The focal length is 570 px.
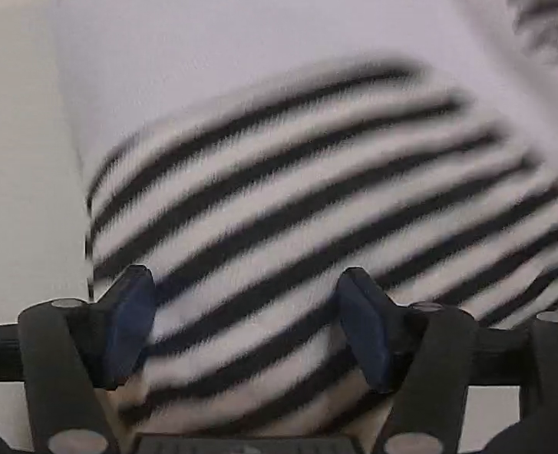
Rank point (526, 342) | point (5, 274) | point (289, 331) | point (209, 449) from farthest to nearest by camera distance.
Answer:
1. point (5, 274)
2. point (289, 331)
3. point (526, 342)
4. point (209, 449)

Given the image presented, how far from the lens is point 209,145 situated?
14.5 cm

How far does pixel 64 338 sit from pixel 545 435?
0.078 meters

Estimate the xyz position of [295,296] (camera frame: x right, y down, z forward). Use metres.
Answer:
(0.004, 0.017, 0.140)

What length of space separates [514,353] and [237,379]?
0.066 metres

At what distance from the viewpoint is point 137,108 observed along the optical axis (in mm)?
151

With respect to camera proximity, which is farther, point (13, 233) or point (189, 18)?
point (13, 233)

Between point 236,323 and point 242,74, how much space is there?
6.5 cm

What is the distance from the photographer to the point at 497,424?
22.4 cm

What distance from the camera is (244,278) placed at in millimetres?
140

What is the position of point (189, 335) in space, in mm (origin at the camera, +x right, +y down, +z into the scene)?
(-21, 26, 137)

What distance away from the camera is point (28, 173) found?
0.217m

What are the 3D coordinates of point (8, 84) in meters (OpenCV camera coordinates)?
(-0.119, -0.060, 0.227)

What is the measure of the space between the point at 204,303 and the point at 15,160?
5.02 inches

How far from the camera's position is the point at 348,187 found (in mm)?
147

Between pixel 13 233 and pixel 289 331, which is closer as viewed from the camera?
pixel 289 331

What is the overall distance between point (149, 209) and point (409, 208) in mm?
69

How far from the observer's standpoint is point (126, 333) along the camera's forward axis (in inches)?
4.60

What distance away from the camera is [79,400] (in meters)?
0.073

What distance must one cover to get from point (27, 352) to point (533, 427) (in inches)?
3.06

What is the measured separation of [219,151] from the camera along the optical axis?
0.145m

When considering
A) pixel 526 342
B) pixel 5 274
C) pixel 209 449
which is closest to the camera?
pixel 209 449
